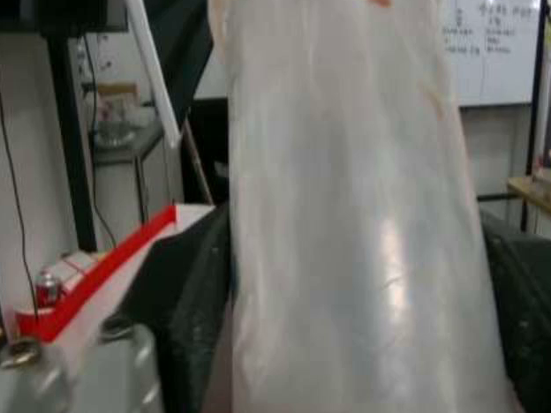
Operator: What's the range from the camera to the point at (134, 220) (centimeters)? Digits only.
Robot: 177.3
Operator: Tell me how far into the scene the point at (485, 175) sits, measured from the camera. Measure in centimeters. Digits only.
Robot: 271.2
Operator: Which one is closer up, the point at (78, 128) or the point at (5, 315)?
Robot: point at (5, 315)
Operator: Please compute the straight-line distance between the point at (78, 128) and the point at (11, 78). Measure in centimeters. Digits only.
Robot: 25.9
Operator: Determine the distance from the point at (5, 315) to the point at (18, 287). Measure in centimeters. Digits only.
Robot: 6.9
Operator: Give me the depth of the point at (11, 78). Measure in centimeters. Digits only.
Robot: 102.7
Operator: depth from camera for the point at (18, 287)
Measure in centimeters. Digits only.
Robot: 104.7
